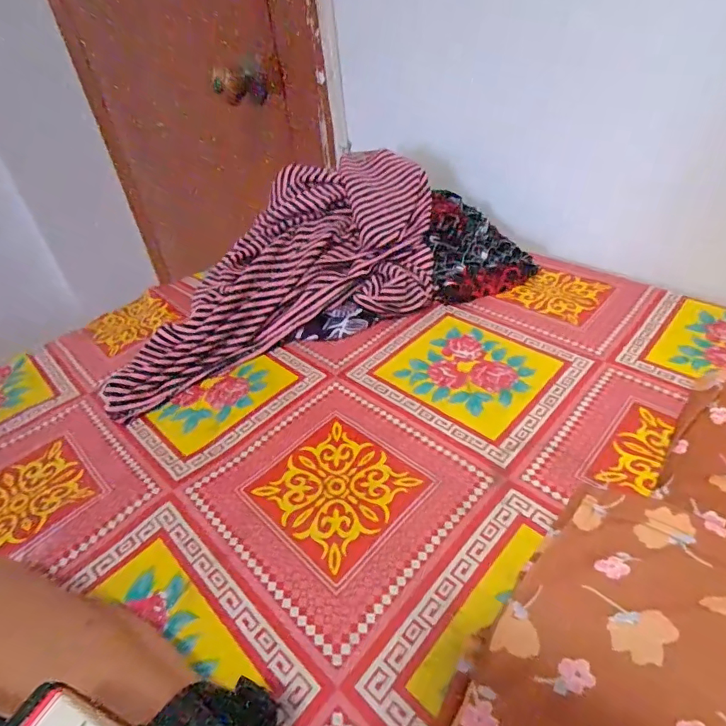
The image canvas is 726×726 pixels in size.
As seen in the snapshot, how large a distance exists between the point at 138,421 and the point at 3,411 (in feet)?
0.417

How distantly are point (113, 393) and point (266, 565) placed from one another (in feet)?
0.648

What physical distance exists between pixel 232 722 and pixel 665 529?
22.4 cm

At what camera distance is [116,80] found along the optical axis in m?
0.428

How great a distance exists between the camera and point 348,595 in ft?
0.839

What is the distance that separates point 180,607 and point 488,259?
395mm

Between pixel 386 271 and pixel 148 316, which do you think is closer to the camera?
pixel 386 271

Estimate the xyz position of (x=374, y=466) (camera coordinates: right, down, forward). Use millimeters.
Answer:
(8, 69, 318)

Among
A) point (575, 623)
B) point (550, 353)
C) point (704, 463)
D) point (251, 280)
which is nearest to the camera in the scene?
point (575, 623)

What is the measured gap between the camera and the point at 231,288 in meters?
0.422

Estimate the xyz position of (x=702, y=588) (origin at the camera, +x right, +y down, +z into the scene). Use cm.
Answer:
(16.3, 10.8, 22.8)

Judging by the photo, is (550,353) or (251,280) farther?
(251,280)

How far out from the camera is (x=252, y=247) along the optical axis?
0.459 m

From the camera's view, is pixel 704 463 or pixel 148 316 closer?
pixel 704 463

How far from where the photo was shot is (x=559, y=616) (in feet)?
0.717

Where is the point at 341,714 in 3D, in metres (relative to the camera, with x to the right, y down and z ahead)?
(-0.010, 0.157, 0.216)

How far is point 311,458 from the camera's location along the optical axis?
327 millimetres

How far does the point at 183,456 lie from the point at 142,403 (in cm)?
7.0

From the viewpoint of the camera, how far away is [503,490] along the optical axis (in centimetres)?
29.3

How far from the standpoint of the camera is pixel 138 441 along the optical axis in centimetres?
35.4

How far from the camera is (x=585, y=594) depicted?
0.226 m

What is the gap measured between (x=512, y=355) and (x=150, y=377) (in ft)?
0.990

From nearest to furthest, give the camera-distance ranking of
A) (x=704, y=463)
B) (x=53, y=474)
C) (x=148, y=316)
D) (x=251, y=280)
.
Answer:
(x=704, y=463)
(x=53, y=474)
(x=251, y=280)
(x=148, y=316)
